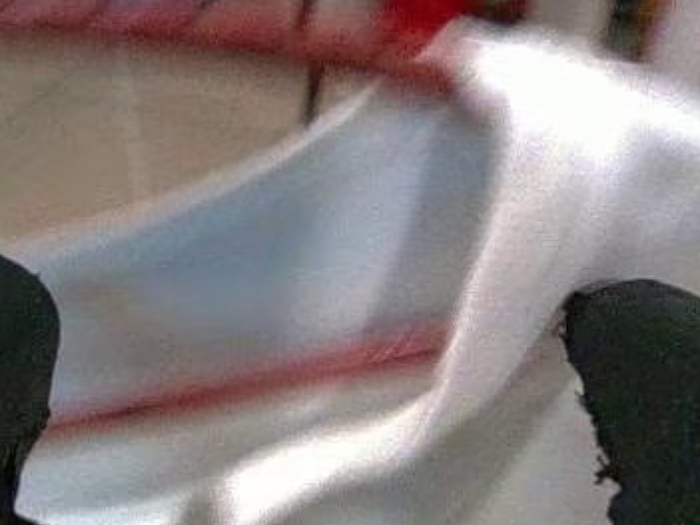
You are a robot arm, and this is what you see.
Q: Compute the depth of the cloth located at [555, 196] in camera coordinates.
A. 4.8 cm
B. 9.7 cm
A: B
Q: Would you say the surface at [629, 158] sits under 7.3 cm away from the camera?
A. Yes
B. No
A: B
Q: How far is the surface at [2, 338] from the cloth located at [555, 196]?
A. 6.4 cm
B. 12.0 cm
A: A
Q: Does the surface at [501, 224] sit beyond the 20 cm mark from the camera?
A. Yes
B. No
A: B
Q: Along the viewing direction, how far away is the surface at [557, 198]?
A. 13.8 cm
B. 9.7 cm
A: B
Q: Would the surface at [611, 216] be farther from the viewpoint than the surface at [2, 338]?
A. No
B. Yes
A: B
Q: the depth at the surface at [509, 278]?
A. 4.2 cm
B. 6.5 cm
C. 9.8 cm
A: C
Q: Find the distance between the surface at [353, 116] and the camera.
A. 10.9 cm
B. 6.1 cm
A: A
